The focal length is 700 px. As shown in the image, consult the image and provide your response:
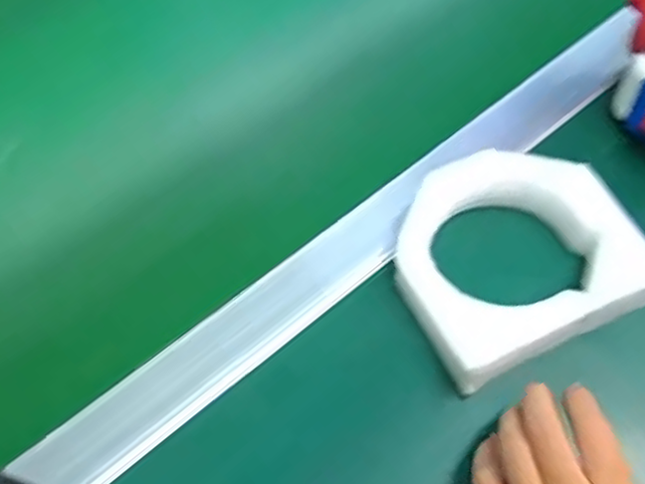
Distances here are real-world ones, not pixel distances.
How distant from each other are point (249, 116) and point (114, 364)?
3.186ft

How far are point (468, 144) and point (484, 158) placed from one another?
0.564 ft

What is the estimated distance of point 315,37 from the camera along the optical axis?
195.4 cm

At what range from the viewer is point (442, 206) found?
0.395 meters

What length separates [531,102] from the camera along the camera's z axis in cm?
55.8

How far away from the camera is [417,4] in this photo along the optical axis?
2.119 metres

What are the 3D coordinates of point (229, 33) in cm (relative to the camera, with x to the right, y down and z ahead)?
(-22.0, -51.6, 181.7)

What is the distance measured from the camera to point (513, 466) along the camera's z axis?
29.4cm

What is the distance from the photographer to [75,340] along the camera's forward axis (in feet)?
3.121

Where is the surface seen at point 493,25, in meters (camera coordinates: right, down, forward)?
(0.505, -0.628, 2.035)

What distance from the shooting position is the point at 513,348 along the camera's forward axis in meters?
0.344

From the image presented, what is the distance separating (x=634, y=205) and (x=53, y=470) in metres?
0.383

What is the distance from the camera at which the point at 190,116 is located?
1697mm

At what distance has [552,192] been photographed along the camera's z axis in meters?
0.387

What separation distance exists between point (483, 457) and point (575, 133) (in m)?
0.245

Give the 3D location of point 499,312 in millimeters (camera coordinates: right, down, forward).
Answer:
(92, 36, 353)
